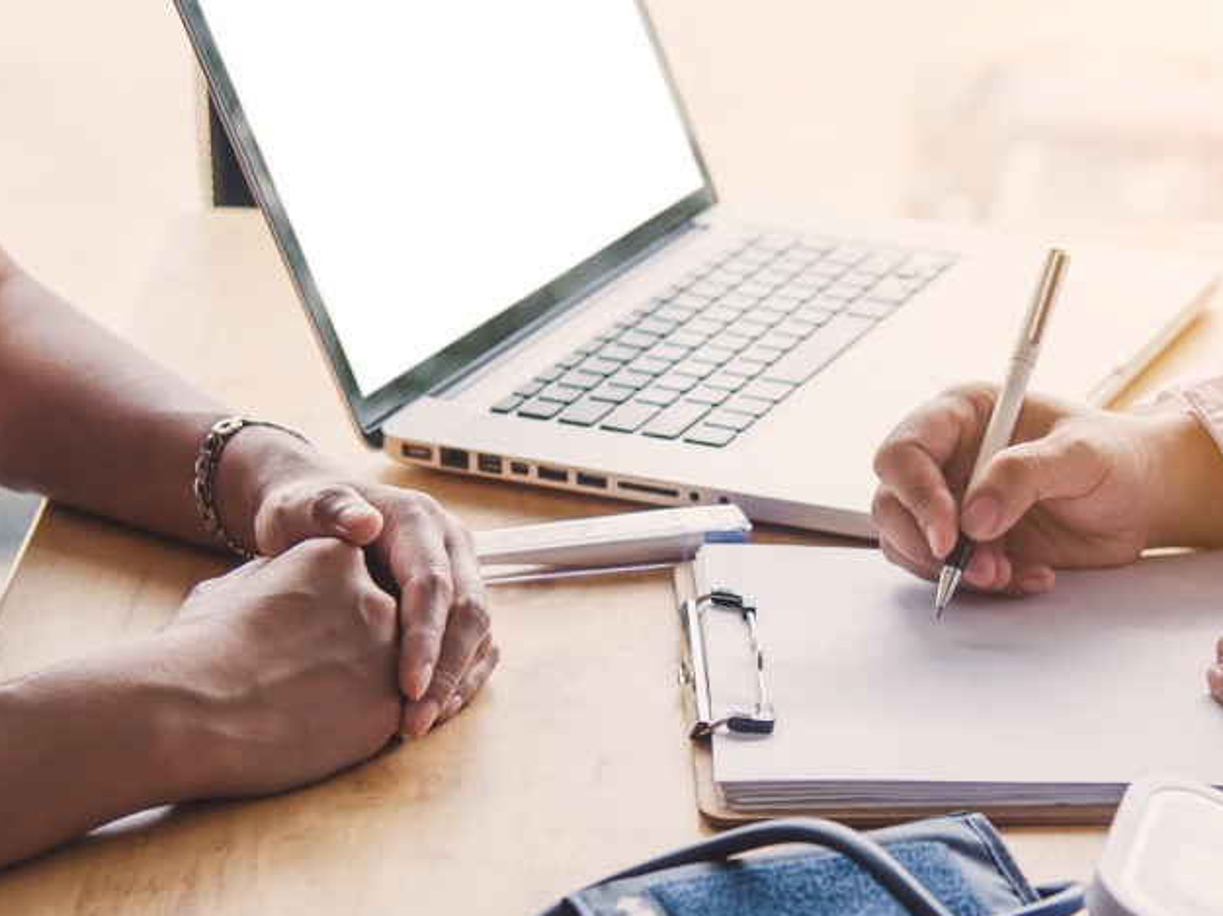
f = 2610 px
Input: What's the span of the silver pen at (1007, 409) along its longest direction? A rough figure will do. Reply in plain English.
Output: Taking its longest dimension, the silver pen at (1007, 409) measures about 0.14 m.
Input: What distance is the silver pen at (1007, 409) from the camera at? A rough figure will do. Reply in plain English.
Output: The depth of the silver pen at (1007, 409) is 0.99 m.
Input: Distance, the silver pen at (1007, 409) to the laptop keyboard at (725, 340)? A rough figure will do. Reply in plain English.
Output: Going straight from the silver pen at (1007, 409) to the laptop keyboard at (725, 340) covers 0.21 m.
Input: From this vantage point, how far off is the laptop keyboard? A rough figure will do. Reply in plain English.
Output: In camera coordinates, the laptop keyboard has a depth of 1.16 m.
